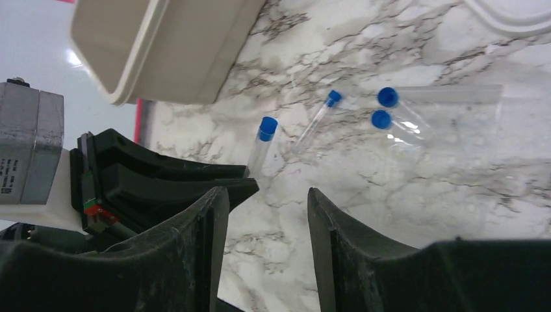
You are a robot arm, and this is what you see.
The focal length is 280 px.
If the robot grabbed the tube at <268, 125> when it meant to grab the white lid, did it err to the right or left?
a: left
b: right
a
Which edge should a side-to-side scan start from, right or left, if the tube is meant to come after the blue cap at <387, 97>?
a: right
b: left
a
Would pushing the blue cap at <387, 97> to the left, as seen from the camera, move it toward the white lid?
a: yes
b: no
b
